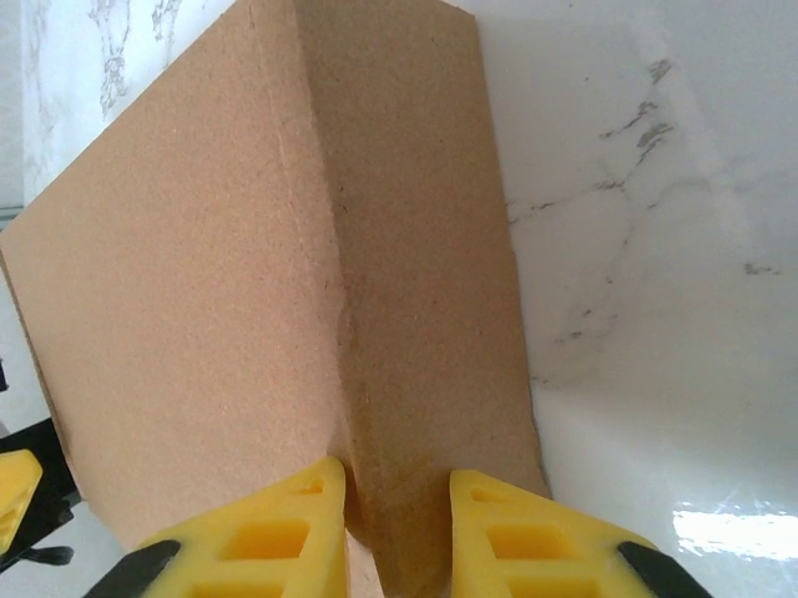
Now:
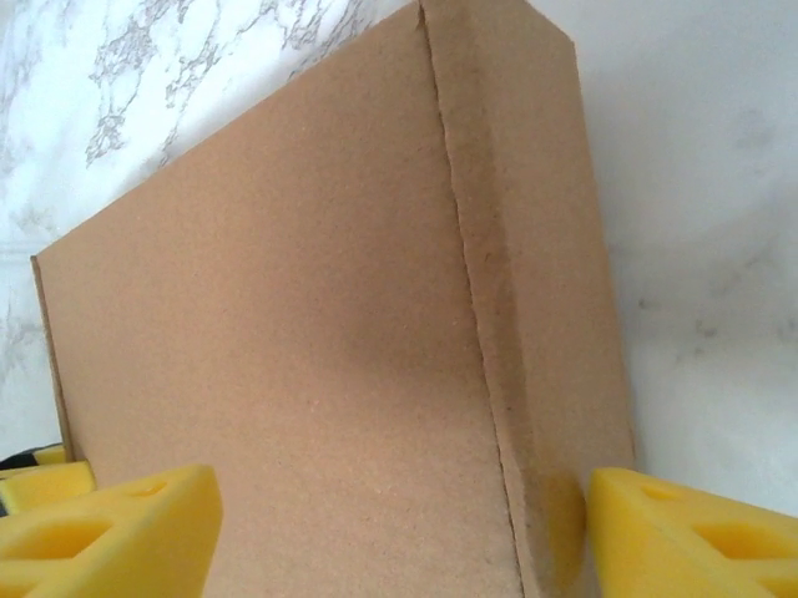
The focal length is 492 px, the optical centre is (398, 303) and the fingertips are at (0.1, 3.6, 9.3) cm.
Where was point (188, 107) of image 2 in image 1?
[174, 36]
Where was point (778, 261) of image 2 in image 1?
out of view
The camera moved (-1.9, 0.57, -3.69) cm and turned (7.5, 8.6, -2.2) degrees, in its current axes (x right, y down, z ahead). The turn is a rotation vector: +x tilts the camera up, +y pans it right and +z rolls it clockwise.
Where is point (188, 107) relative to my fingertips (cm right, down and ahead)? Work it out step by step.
Same point in image 1: (174, 36)
Lens distortion: small
With the camera's turn undone = (174, 36) rotated by (-7.5, -8.6, 2.2) degrees = (105, 87)
Disparity in x = 105 - 188 = -83 px
Pixels from centre = 105 - 398 = -293 px
Depth = (focal length · move right - pixels from centre · move ahead) / disparity = (492 · (-1.9) - (-293) · (-3.69)) / (-83) = (-934.8 - 1081.17) / (-83) = -2015.97 / (-83) = 24.3 cm
Right of the camera ≈ -10.5 cm
Down from the camera ≈ -9.8 cm
Offset = (right, down, depth) - fingertips = (-10.5, -9.8, 24.3) - (0.1, 3.6, 9.3) = (-10.6, -13.4, 15.0) cm
If I closed now, would that point be between the fingertips? no
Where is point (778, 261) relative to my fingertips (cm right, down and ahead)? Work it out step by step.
Same point in image 1: out of view, so can't triangulate
Depth ≈ 10.6 cm
Right of the camera = (x - centre x) · depth / focal length = (778 - 398) · 10.6 / 492 = 8.2 cm
Down from the camera = (y - centre y) · depth / focal length = (261 - 303) · 10.6 / 492 = -0.9 cm
Offset = (right, down, depth) - fingertips = (8.2, -0.9, 10.6) - (0.1, 3.6, 9.3) = (8.1, -4.5, 1.3) cm
If I closed now, would that point be between the fingertips? no
